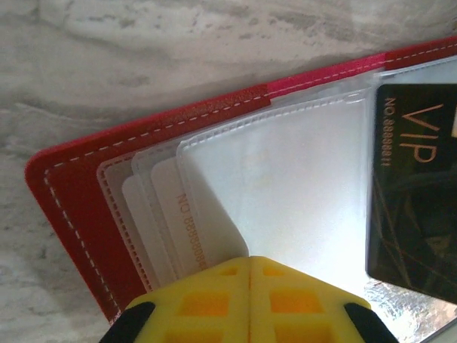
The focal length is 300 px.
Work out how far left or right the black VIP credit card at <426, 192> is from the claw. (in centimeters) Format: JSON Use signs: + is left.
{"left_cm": -5.6}

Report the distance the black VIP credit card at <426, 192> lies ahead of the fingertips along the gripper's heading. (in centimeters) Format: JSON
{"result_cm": 1.1}

